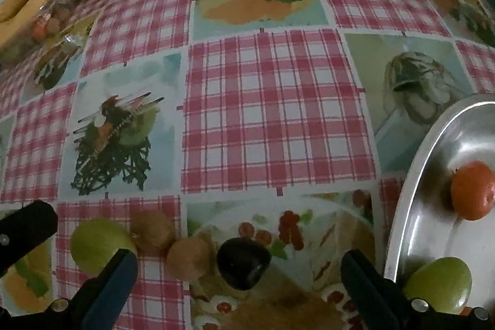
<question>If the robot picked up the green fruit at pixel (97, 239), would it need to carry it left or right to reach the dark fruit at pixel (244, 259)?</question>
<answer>Right</answer>
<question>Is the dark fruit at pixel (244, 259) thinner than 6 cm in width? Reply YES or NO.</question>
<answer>YES</answer>
